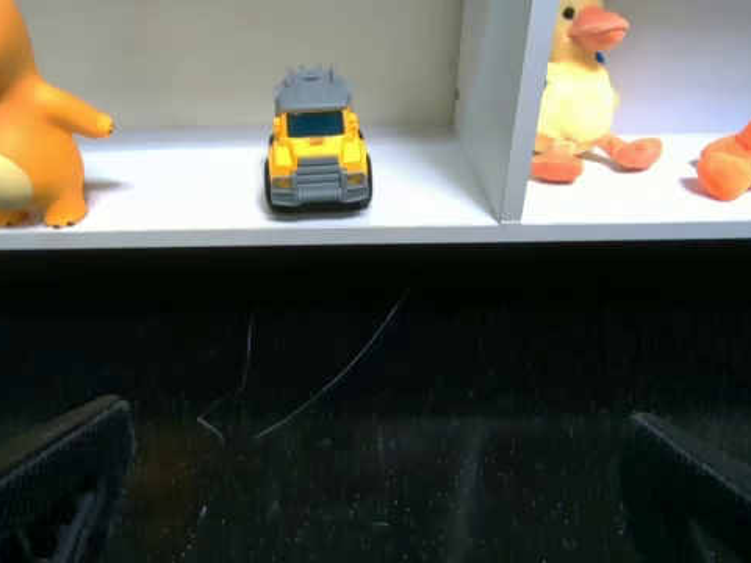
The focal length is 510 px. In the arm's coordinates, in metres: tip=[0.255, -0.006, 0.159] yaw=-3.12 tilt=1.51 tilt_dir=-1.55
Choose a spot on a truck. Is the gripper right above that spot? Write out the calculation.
Truck: pixel (316, 143)
Where the gripper would land: below the image
Error right in the image: about -0.032 m
Error up in the image: about 0.218 m
Image right, in the arm's axes = (cos(yaw), sin(yaw)) = (cos(-3.12), sin(-3.12)) = (-1.000, -0.022)
Image up, in the arm's axes = (-sin(yaw), cos(yaw)) = (0.022, -1.000)
Move = error right * image right + error up * image up = -0.032 * (-1.000, -0.022) + 0.218 * (0.022, -1.000) = (0.037, -0.217) m
New position = tip + move = (0.255, -0.006) + (0.037, -0.217) = (0.292, -0.223) m
Distance to move = sqrt(0.037^2 + (-0.217)^2) = 0.220 m
Lined up (within 0.02 m)? 0.220 >= 0.02, so no
